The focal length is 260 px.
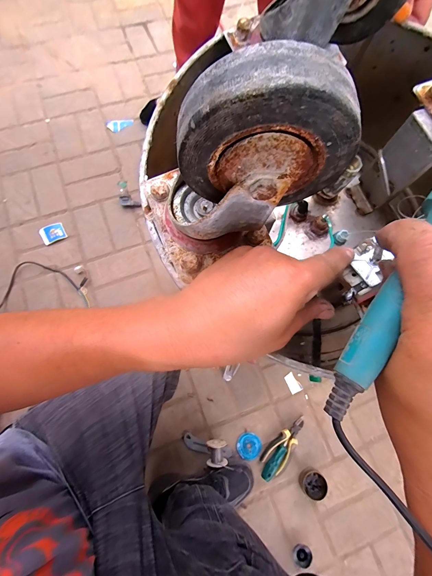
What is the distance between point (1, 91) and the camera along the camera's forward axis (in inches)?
40.57

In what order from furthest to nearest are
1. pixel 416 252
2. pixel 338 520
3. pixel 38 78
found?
1. pixel 38 78
2. pixel 338 520
3. pixel 416 252

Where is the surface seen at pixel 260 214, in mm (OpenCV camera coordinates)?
(31, -51, 180)

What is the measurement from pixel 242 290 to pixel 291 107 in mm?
91

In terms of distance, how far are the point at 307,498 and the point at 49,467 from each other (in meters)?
0.623

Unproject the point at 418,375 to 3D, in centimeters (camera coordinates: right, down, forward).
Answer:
(8.6, 3.7, 11.0)

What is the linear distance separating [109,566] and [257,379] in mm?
511

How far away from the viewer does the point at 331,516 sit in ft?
2.233

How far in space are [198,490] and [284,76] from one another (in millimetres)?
689

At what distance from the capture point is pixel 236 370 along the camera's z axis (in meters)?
0.762

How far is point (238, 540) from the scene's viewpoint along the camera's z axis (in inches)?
14.64

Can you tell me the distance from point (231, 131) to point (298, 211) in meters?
0.254

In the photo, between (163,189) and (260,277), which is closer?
(260,277)

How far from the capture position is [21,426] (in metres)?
0.429

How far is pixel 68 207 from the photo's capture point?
0.893 meters

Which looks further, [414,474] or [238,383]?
[238,383]

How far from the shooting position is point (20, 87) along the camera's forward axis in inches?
40.60

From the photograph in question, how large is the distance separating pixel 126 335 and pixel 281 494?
2.504 feet

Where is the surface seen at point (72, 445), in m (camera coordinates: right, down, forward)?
(-0.225, 0.247, 0.407)

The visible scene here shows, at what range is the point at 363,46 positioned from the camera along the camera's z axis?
1.067 ft

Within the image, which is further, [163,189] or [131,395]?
[131,395]

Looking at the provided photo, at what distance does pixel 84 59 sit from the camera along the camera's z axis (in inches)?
40.62

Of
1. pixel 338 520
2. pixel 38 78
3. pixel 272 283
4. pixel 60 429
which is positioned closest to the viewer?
pixel 272 283
